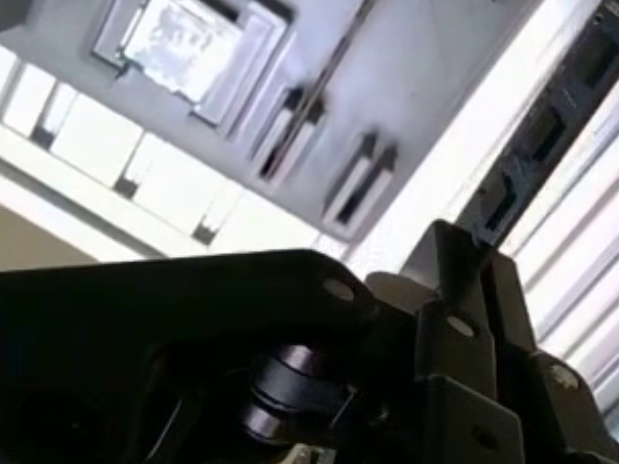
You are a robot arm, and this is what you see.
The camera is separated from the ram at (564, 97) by 14.1 cm.
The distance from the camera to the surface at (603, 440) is 10.5 cm.
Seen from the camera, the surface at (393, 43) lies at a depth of 32.7 cm.
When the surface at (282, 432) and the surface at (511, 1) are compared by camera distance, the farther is the surface at (511, 1).
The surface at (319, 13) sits 32.6 cm from the camera.
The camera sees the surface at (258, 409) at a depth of 10.3 cm.
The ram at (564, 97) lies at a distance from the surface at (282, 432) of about 7.9 cm.
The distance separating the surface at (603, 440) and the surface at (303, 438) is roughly 4.1 cm.
